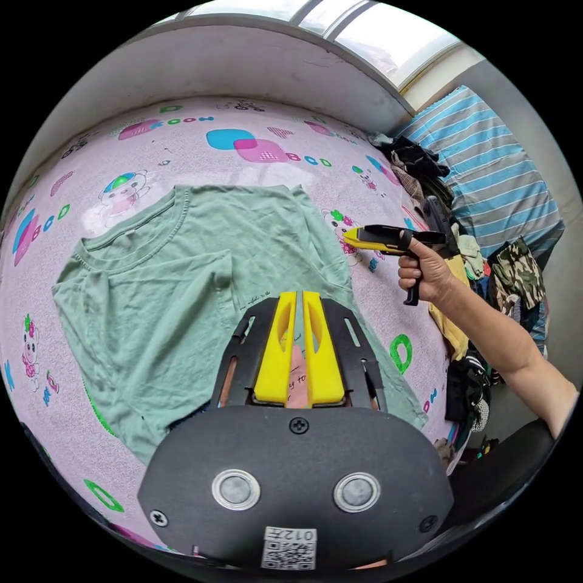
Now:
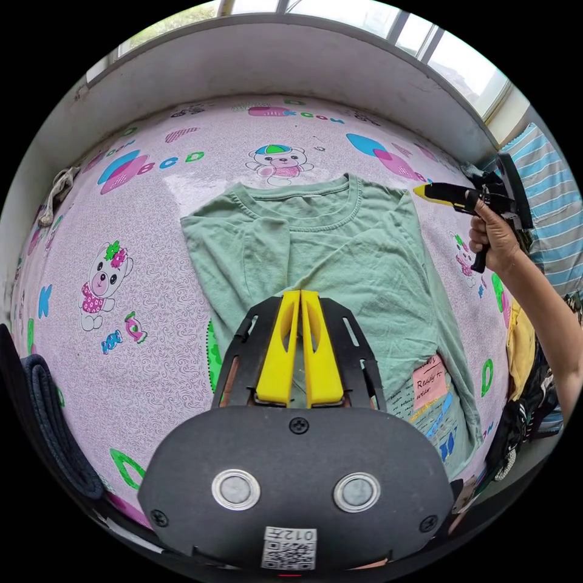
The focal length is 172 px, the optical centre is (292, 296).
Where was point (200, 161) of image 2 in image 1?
[66, 217]
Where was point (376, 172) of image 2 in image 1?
[225, 168]
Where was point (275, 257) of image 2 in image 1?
[98, 307]
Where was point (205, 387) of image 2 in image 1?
[94, 417]
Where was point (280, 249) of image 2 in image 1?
[101, 298]
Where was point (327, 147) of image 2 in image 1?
[173, 157]
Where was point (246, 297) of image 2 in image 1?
[88, 347]
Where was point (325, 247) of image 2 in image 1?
[138, 282]
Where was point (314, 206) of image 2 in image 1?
[135, 239]
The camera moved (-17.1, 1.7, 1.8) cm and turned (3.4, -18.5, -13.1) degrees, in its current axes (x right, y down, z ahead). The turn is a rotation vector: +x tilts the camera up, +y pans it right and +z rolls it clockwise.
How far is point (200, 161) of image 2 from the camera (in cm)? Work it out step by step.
In image 1: (66, 217)
Lens distortion: too large to triangulate
Depth ≈ 23.9 cm
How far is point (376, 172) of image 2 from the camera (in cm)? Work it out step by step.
In image 1: (225, 168)
Lens distortion: too large to triangulate
Depth ≈ 29.7 cm
